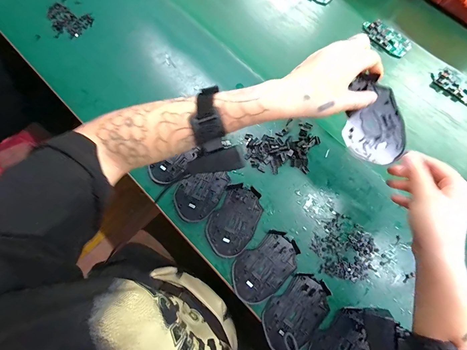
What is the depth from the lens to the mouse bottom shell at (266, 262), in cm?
40.2
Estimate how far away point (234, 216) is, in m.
0.423
